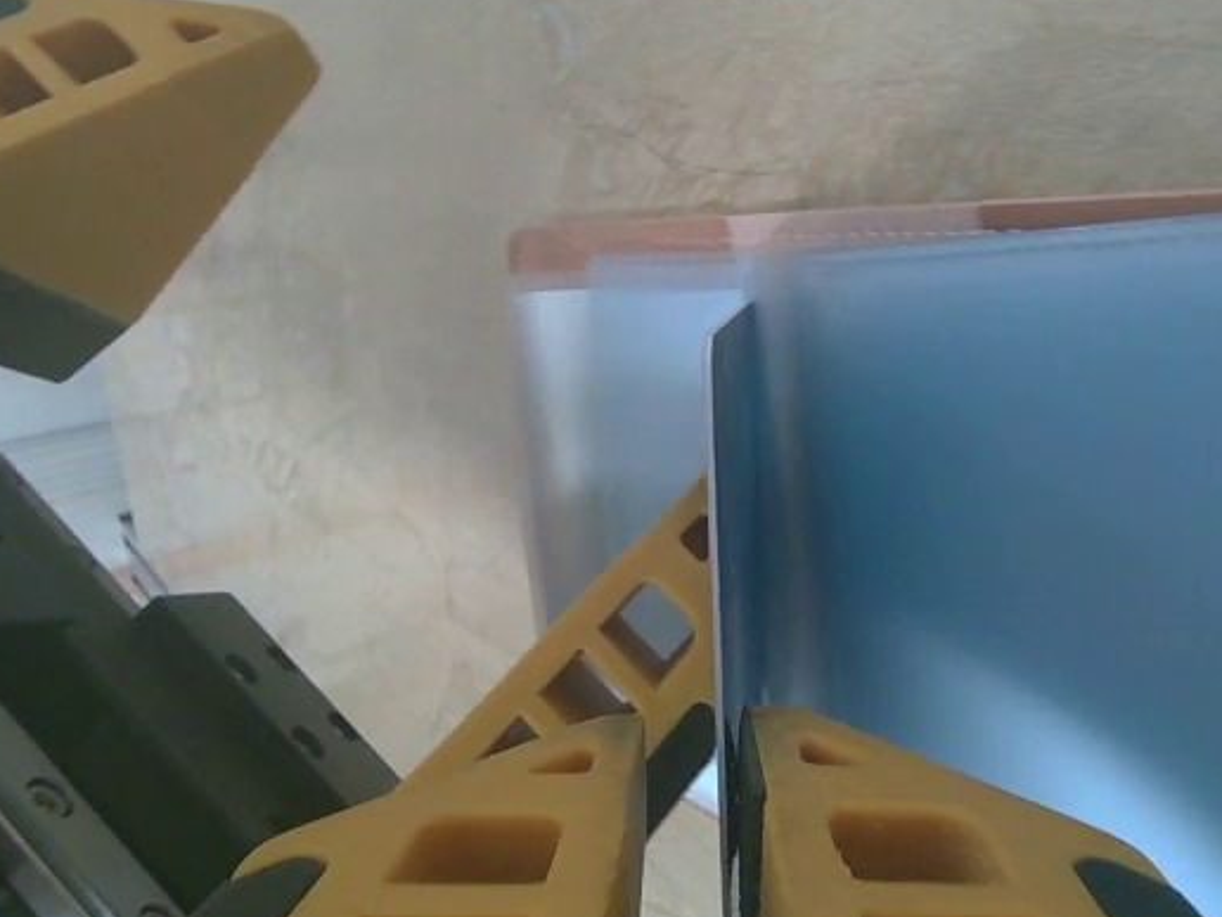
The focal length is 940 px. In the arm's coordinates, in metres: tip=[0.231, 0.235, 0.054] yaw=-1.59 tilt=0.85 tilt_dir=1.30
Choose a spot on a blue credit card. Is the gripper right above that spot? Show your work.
Blue credit card: at (1033, 494)
Spot straight below the gripper: (916, 633)
Error right in the image ≈ 0.014 m
Error up in the image ≈ 0.023 m
Image right, in the arm's axes = (cos(yaw), sin(yaw)) = (cos(-1.59), sin(-1.59)) = (-0.019, -1.000)
Image up, in the arm's axes = (-sin(yaw), cos(yaw)) = (1.000, -0.019)
Move = error right × image right + error up × image up = 0.014 × (-0.019, -1.000) + 0.023 × (1.000, -0.019) = (0.023, -0.014) m
Goal = tip + move = (0.231, 0.235) + (0.023, -0.014) = (0.254, 0.221) m
Distance to move = √(0.023² + (-0.014)²) = 0.027 m
Lined up (within 0.02 m)? 0.027 ≥ 0.02, so no
